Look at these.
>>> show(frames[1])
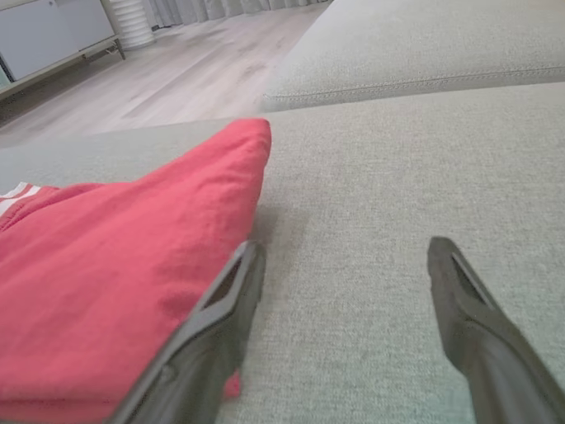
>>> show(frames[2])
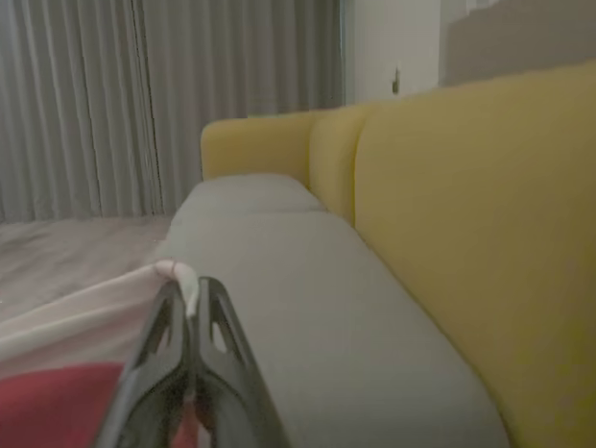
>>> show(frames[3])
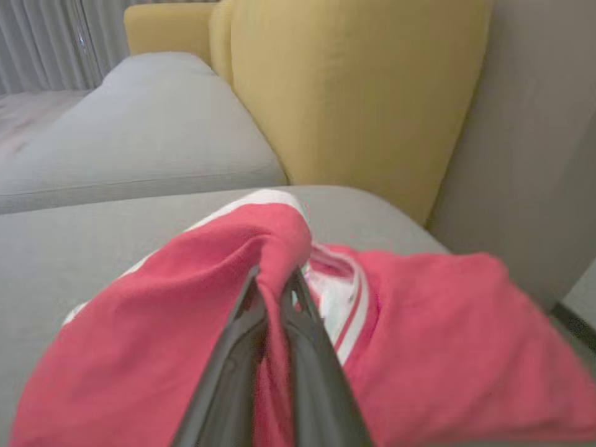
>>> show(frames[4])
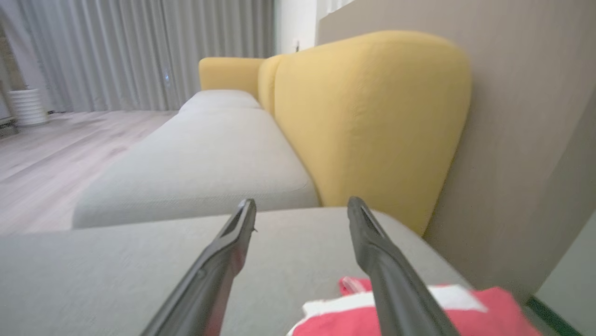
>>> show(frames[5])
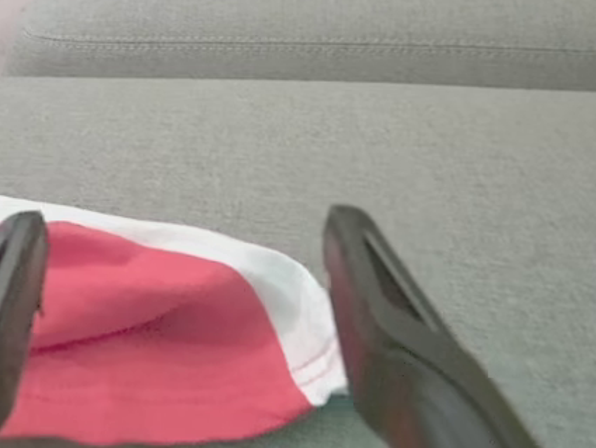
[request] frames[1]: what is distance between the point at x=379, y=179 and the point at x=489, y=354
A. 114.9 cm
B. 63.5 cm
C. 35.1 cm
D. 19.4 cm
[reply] D
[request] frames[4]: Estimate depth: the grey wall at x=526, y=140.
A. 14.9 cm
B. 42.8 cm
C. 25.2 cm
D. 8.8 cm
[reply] B
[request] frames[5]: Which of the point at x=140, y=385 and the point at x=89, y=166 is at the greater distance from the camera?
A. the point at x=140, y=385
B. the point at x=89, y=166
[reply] B
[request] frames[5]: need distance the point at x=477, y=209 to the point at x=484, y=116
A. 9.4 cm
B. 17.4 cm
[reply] A
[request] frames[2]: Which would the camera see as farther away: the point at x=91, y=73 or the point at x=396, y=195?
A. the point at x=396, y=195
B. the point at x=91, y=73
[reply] B
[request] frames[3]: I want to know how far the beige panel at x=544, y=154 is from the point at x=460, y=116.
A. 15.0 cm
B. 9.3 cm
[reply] A
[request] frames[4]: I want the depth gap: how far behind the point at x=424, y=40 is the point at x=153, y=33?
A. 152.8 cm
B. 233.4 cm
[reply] B
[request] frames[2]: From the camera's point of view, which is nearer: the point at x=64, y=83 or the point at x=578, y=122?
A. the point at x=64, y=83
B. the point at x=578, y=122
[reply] B
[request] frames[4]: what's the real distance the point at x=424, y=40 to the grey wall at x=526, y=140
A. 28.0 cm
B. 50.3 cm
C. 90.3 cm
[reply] A
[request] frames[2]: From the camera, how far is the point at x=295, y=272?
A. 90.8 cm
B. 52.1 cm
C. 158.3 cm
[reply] A
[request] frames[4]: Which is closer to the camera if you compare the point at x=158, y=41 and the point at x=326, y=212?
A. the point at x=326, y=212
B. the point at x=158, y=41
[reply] A
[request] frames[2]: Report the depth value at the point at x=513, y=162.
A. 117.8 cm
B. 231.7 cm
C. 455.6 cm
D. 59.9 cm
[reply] D
